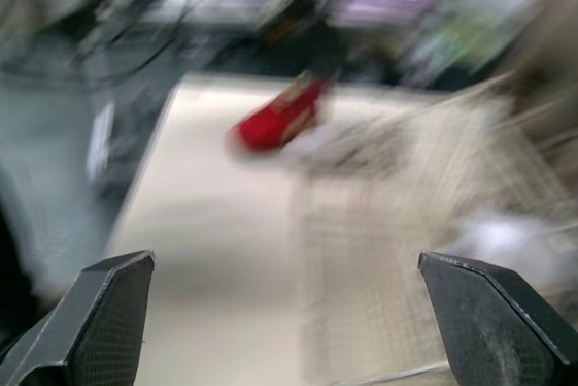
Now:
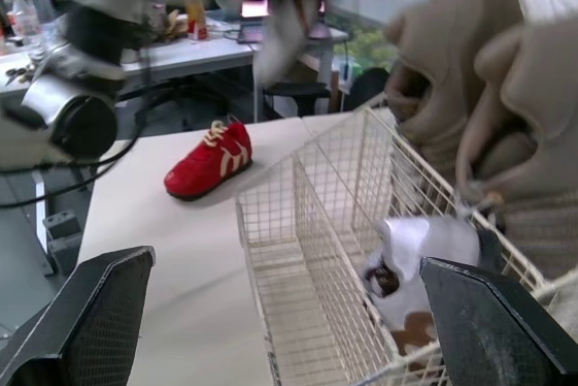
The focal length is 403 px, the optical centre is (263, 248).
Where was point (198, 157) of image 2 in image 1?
[274, 116]
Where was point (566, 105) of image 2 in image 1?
out of view
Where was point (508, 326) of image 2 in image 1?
on the gripper
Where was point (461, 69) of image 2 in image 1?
out of view
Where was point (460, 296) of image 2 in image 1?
on the gripper
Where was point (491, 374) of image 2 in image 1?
on the gripper
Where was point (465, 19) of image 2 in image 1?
out of view
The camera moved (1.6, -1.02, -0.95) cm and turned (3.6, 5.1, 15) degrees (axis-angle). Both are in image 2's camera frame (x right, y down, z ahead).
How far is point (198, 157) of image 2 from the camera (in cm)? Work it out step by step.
In image 1: (274, 116)
Lens distortion: small
Without the rotation = (274, 116) rotated by (-3.6, -5.1, -15) degrees = (208, 149)
Parallax in x = 208 − 198 = 10 px
Pixels from centre = 208 − 263 = -55 px
Depth = (focal length × move right − pixels from centre × move ahead) ÷ parallax = (403 × 1.6 − (-55) × (-0.95)) ÷ 10 = (644.8 − 52.25) ÷ 10 = 592.55 ÷ 10 = 59.3 cm
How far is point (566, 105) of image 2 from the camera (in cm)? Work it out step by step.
In image 1: out of view, so can't triangulate
Depth ≈ 17.3 cm
